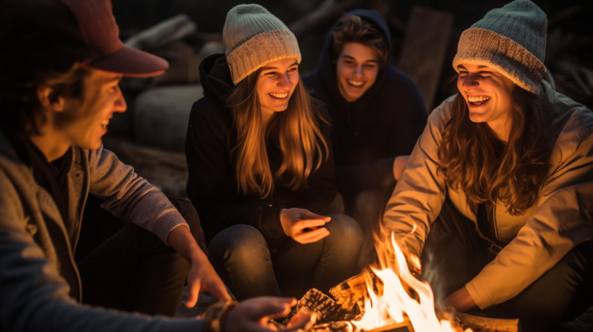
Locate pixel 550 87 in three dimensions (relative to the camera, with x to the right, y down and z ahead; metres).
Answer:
(1.22, -0.38, 2.49)

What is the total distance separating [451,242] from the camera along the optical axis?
2.73 meters

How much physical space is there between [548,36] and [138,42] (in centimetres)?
556

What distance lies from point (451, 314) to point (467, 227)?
0.79 m

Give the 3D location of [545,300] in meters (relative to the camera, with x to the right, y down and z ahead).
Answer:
(1.11, 0.60, 2.31)

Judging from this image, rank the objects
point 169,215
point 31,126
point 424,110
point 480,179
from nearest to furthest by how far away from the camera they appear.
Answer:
point 31,126
point 169,215
point 480,179
point 424,110

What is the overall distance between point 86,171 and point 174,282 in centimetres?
56

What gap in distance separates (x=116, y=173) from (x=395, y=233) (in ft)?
4.40

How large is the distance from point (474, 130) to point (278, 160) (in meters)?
1.04

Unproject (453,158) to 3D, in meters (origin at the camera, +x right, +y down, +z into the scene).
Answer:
(0.77, -0.04, 2.54)

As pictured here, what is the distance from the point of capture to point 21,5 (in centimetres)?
144

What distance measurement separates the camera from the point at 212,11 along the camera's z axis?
999 cm

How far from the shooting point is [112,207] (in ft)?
7.14

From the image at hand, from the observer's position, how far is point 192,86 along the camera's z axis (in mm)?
6887

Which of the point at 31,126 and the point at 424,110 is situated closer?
the point at 31,126

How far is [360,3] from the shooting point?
6508 millimetres

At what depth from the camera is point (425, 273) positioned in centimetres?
264

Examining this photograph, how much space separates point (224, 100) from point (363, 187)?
44.7 inches

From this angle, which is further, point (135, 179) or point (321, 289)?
point (321, 289)

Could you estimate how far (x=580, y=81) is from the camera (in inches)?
229

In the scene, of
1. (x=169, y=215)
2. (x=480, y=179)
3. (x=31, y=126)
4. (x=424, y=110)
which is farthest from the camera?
(x=424, y=110)

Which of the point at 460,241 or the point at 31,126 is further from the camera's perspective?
the point at 460,241

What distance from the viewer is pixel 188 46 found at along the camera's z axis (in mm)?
7398
